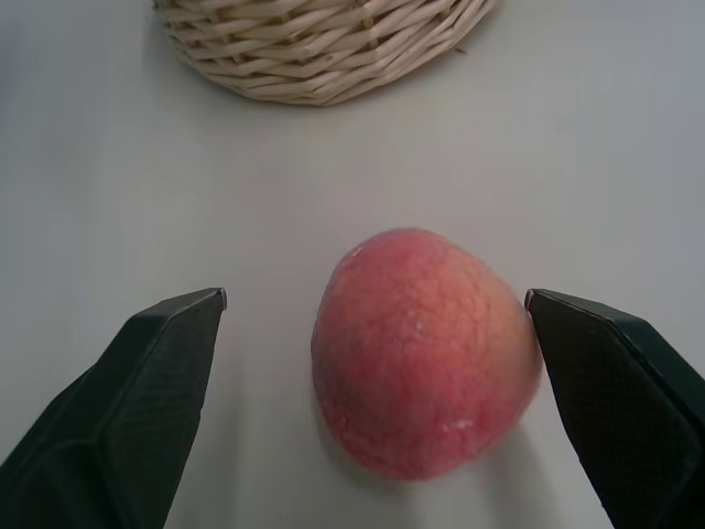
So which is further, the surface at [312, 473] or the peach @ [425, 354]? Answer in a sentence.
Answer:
Looking at the surface at [312, 473] and the peach @ [425, 354], the one further back is the surface at [312, 473].
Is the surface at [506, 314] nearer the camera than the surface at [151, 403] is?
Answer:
no
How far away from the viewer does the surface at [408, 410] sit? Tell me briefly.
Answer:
The camera is separated from the surface at [408, 410] by 3.2in.
